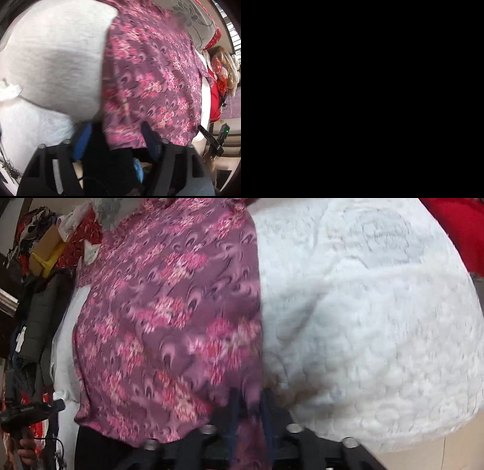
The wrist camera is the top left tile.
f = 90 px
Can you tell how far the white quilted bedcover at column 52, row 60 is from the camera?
11.5 cm
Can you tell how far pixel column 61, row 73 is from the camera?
12.9 cm
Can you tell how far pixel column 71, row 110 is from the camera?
15.5 cm
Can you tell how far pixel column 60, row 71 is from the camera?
12.7 cm
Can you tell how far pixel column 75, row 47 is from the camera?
12.2 cm
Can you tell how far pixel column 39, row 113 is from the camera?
12.9 cm
